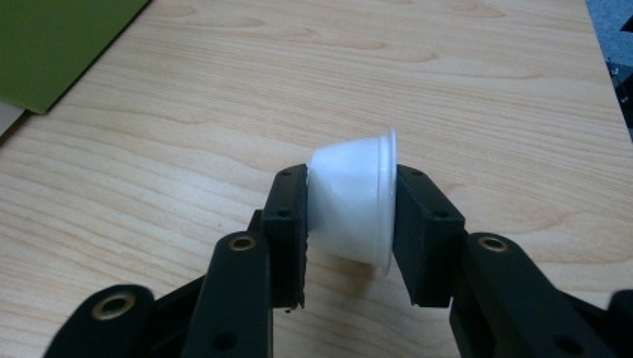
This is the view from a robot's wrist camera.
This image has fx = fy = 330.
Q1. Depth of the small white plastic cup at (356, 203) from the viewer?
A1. Approximately 92 millimetres

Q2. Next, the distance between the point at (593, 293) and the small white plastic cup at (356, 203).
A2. Approximately 116 millimetres

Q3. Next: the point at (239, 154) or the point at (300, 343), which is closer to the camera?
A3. The point at (300, 343)

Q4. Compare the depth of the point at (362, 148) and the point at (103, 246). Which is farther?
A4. The point at (103, 246)

